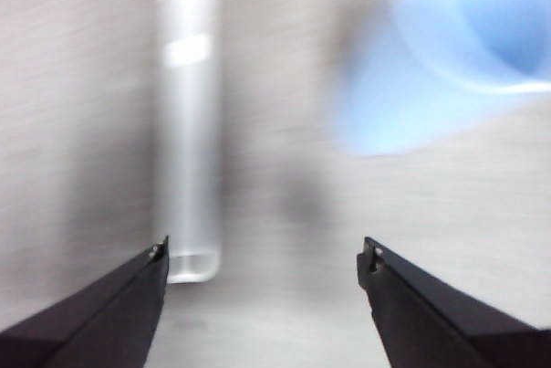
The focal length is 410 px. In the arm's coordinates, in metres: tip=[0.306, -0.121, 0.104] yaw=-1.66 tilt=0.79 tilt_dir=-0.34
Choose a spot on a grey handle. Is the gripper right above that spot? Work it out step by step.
Grey handle: pixel (186, 131)
Going straight down, the gripper lands at: (224, 288)
Error right in the image ≈ -0.026 m
Error up in the image ≈ 0.087 m
Image right, in the arm's axes = (cos(yaw), sin(yaw)) = (cos(-1.66), sin(-1.66)) = (-0.089, -0.996)
Image up, in the arm's axes = (-sin(yaw), cos(yaw)) = (0.996, -0.089)
Move = error right * image right + error up * image up = -0.026 * (-0.089, -0.996) + 0.087 * (0.996, -0.089) = (0.089, 0.018) m
New position = tip + move = (0.306, -0.121) + (0.089, 0.018) = (0.395, -0.103) m
Distance to move = sqrt(0.089^2 + 0.018^2) = 0.091 m
Lined up (within 0.02 m)? 0.091 >= 0.02, so no
